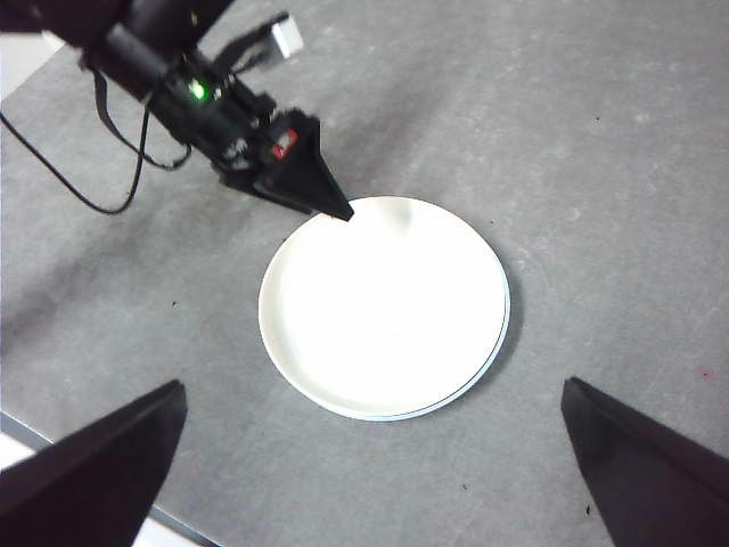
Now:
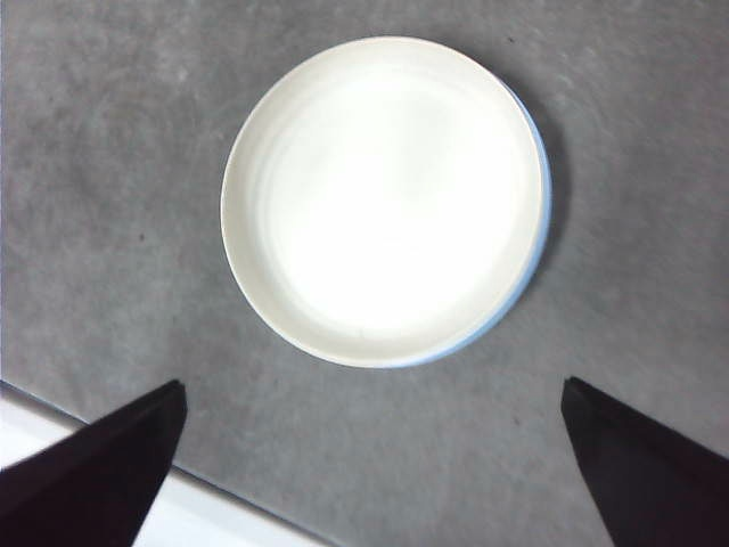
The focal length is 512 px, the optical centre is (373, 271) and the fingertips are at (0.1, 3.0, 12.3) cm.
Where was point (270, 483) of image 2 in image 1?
[235, 521]
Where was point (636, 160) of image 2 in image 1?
[568, 309]
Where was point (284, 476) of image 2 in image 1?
[249, 517]
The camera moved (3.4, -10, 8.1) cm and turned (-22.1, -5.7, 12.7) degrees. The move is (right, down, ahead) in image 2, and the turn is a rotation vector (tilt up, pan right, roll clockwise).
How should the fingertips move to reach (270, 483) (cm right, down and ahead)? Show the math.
Match in image 1: (235, 521)
Lens distortion: small
Without the rotation = (235, 521) rotated by (22.1, 5.7, -12.7) degrees = (331, 321)
Parallax in y = 321 − 483 = -162 px
Pixels from centre = 321 − 271 = 50 px
Depth = (focal length × move down − pixels from centre × move ahead) / parallax = (512 × (-10) − 50 × 8.1) / (-162) = (-5120 − 405) / (-162) = -5525 / (-162) = 34.1 cm
Right of the camera = (x − centre x) × depth / focal length = (270 − 373) × 34.1 / 512 = -6.9 cm
Down from the camera = (y − centre y) × depth / focal length = (483 − 271) × 34.1 / 512 = 14.1 cm
Offset = (right, down, depth) − fingertips = (-6.9, 14.1, 34.1) − (0.1, 3.0, 12.3) = (-7.0, 11.1, 21.8) cm
Between the fingers? no
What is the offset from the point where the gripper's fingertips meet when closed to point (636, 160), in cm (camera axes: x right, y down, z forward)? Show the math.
Match in image 1: (568, 309)
Lens distortion: small
Without the rotation = (568, 309) rotated by (22.1, 5.7, -12.7) degrees = (625, 48)
Parallax in y = 48 − 160 = -112 px
Pixels from centre = 48 − 271 = -223 px
Depth = (focal length × move down − pixels from centre × move ahead) / parallax = (512 × (-10) − (-223) × 8.1) / (-112) = (-5120 − (-1806.3)) / (-112) = -3313.7 / (-112) = 29.6 cm
Right of the camera ≈ 15.0 cm
Down from the camera ≈ -6.4 cm
Offset = (right, down, depth) − fingertips = (15.0, -6.4, 29.6) − (0.1, 3.0, 12.3) = (14.9, -9.4, 17.3) cm
Between the fingers? no
